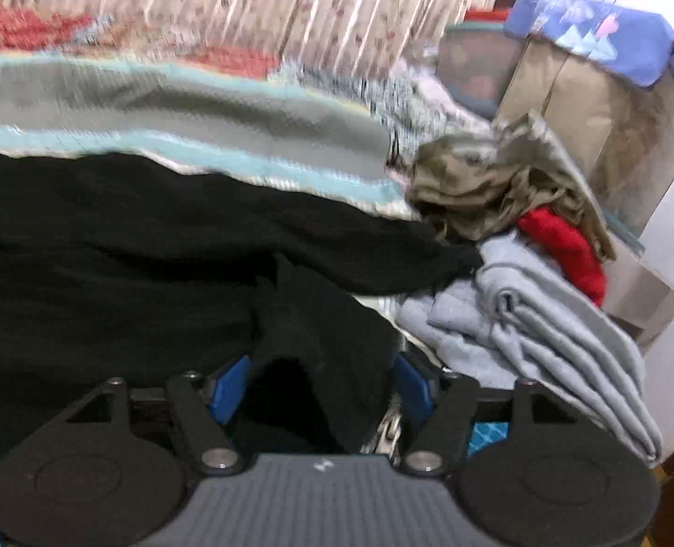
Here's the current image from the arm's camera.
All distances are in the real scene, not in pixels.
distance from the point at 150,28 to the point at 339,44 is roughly 70.3 centimeters
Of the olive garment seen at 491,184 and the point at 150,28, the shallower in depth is the olive garment seen at 491,184.
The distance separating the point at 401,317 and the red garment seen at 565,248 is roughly 25.5 centimeters.
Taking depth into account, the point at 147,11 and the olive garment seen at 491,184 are 134.8 centimeters apart.
